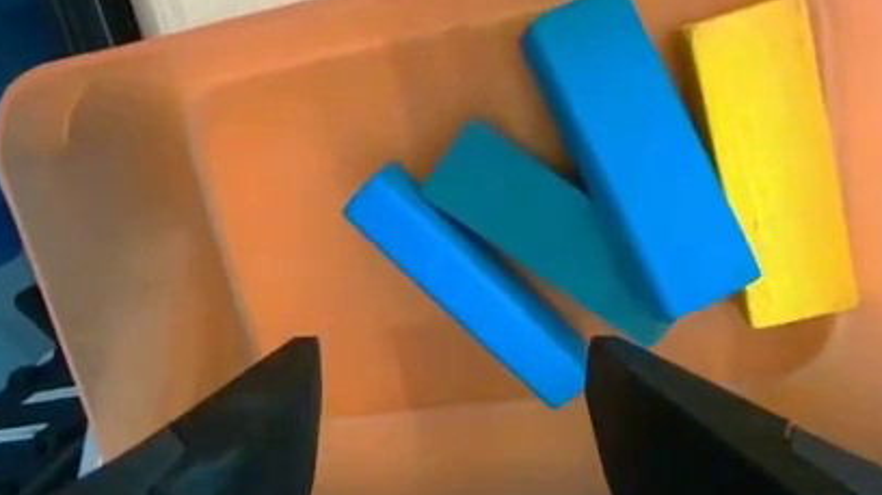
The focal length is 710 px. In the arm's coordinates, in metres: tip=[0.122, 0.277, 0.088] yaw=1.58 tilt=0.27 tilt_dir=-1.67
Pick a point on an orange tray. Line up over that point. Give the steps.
Orange tray: pixel (251, 167)
Spot straight below the gripper: (517, 237)
Offset right in the image ≈ -0.079 m
Offset up in the image ≈ 0.009 m
Image right, in the arm's axes = (cos(yaw), sin(yaw)) = (cos(1.58), sin(1.58)) = (-0.009, 1.000)
Image up, in the arm's axes = (-sin(yaw), cos(yaw)) = (-1.000, -0.009)
Move = offset right · image right + offset up · image up = -0.079 · (-0.009, 1.000) + 0.009 · (-1.000, -0.009) = (-0.008, -0.079) m
Goal = tip + move = (0.122, 0.277) + (-0.008, -0.079) = (0.114, 0.198) m
Length of the move = √((-0.008)² + (-0.079)²) = 0.079 m
Lined up to begin with (within 0.02 m)? 0.079 ≥ 0.02, so no
